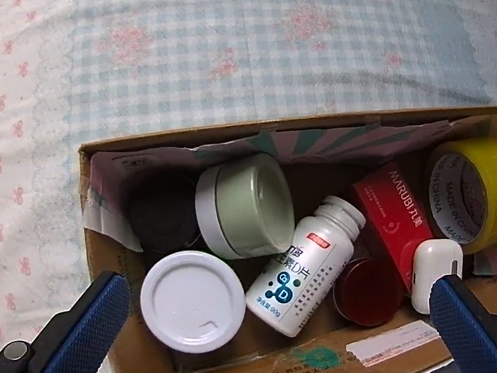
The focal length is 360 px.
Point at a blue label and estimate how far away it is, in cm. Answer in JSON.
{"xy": [305, 266], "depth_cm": 24.1}
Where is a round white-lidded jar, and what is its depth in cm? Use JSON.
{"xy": [191, 302], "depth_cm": 21.5}
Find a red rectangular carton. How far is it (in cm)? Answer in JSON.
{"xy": [389, 211], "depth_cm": 26.7}
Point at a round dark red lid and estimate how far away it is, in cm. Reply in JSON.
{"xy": [368, 293], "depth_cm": 25.5}
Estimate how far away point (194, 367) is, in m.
0.250
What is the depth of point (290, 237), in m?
0.251
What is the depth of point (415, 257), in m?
0.255
